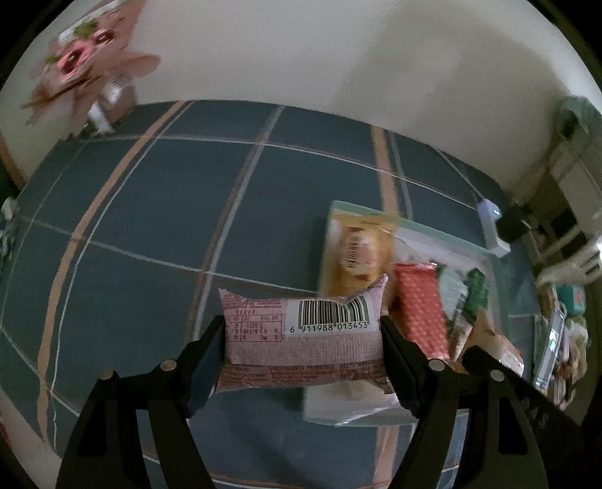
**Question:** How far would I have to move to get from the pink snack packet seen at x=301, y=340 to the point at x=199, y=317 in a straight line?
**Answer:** 0.159 m or so.

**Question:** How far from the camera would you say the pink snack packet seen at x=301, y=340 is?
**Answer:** Roughly 0.089 m from the viewpoint.

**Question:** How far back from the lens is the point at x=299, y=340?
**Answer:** It's 0.089 m away.

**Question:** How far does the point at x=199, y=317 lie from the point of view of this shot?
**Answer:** Roughly 0.209 m.

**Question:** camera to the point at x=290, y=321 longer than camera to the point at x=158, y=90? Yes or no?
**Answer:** no

